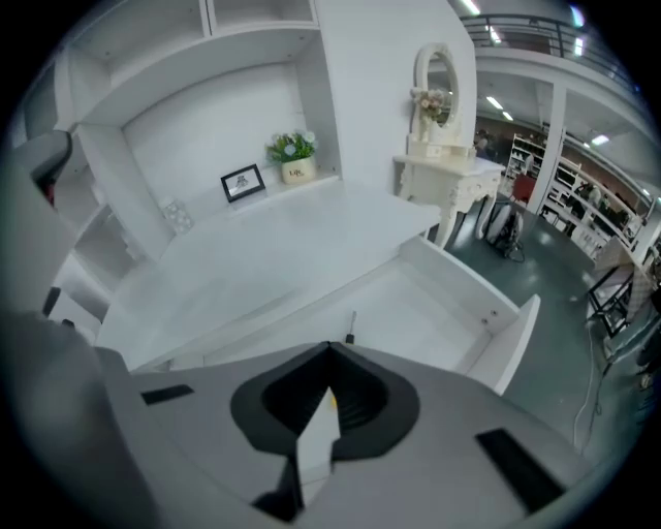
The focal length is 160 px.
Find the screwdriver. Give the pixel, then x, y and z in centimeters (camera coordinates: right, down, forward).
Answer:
(350, 336), at (3.1, 12.6, 26.1)

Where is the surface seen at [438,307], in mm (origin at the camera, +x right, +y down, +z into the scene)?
(220, 88, 285)

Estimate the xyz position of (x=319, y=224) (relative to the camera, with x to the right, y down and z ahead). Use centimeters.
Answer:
(-2.7, -8.0, 30.0)

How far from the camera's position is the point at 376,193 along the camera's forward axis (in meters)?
0.39

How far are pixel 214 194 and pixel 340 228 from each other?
578 mm

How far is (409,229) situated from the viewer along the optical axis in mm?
255

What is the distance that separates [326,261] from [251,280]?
0.378ft

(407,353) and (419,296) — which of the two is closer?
(407,353)

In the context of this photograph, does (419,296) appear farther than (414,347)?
Yes

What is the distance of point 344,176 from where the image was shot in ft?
1.64

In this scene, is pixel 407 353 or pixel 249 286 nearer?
pixel 249 286

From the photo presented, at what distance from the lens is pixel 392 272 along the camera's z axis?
0.36m

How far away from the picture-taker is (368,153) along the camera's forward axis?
2.373 ft

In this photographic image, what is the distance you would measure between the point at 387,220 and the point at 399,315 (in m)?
0.19

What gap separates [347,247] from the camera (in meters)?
0.24

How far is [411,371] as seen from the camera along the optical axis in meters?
0.06

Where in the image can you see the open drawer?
(469, 300)

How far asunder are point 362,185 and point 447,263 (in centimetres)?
33.4

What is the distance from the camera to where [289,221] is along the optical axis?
1.080 ft
